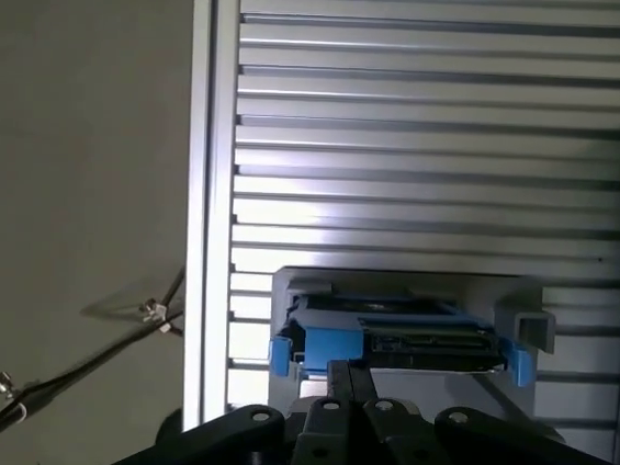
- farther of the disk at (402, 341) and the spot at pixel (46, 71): The spot at pixel (46, 71).
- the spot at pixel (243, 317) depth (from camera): 361mm.
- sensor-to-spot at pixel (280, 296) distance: 353mm.
